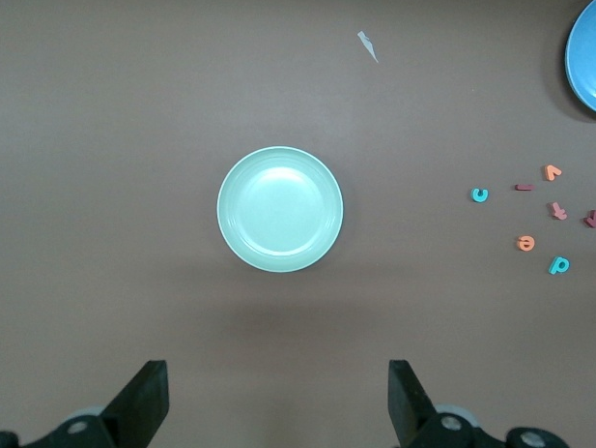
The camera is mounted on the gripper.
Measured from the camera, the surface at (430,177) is 0.61 metres away.
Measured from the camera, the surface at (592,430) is 0.66 metres away.
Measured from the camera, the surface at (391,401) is 0.14 metres away.
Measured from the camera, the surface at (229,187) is 0.59 metres away.
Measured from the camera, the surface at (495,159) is 0.61 metres away.
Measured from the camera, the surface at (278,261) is 0.61 metres away.
